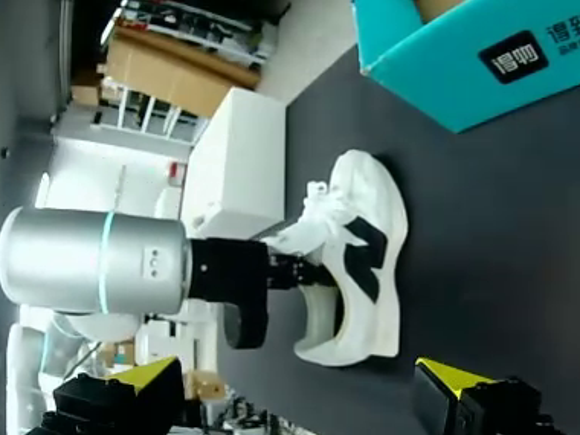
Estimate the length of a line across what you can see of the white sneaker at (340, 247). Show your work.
Real size ≈ 22.7 cm
Opposite edges: (323, 183), (370, 354)
Apparent size = √((370 - 323)² + (354 - 183)²) = 177 px
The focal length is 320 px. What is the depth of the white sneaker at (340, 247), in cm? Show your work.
Distance from the camera = focal length · real size / apparent size = 320 · 22.7 / 177 = 41.0 cm
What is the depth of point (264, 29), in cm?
295.2
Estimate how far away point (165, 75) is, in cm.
295.6
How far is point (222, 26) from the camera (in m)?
2.875
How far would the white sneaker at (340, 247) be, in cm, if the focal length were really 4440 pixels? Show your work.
Distance from the camera = focal length · real size / apparent size = 4440 · 22.7 / 177 = 569.4 cm
